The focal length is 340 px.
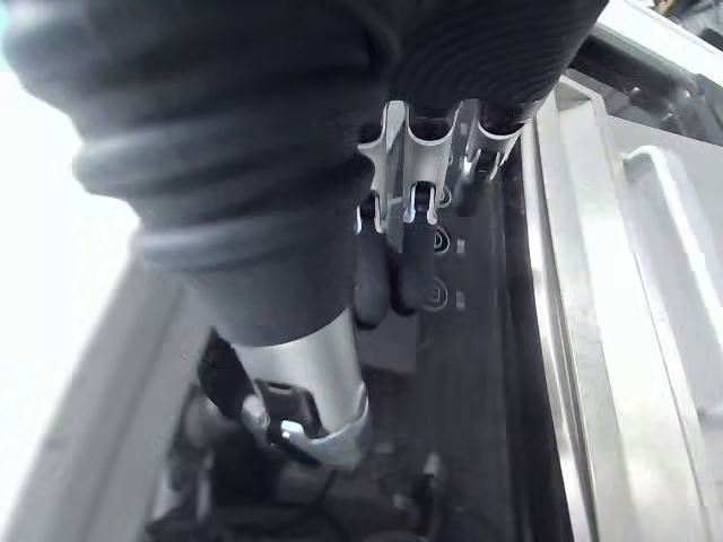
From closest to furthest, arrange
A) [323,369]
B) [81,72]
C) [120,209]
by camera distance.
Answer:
[81,72]
[323,369]
[120,209]

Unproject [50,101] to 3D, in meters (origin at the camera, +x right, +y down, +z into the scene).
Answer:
(-0.043, -0.026, 0.048)

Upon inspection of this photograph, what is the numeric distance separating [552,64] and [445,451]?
0.12 m

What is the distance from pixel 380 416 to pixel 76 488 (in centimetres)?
8.3

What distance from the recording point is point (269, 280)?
5.9cm

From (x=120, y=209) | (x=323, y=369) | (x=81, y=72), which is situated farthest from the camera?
(x=120, y=209)

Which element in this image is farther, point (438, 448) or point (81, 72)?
point (438, 448)

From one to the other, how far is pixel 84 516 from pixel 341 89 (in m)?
0.09

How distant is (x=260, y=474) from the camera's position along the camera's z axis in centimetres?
10.2

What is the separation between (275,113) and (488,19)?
0.05m

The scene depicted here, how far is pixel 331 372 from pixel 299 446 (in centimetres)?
2.3

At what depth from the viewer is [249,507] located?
9.8 centimetres

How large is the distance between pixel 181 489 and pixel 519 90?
13.5 centimetres

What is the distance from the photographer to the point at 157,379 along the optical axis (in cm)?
9.0

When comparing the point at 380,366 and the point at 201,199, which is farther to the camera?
the point at 380,366

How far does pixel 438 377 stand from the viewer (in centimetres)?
12.4

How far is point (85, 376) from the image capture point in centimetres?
8.2

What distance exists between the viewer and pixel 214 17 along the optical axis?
0.04 metres

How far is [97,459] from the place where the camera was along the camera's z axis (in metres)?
0.08

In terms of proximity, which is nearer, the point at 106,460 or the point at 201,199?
the point at 201,199

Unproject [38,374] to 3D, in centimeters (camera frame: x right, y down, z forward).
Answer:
(-7.8, 2.3, 8.4)

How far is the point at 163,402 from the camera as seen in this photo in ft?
0.30

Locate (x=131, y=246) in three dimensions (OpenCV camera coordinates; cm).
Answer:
(-5.6, -0.9, 8.7)
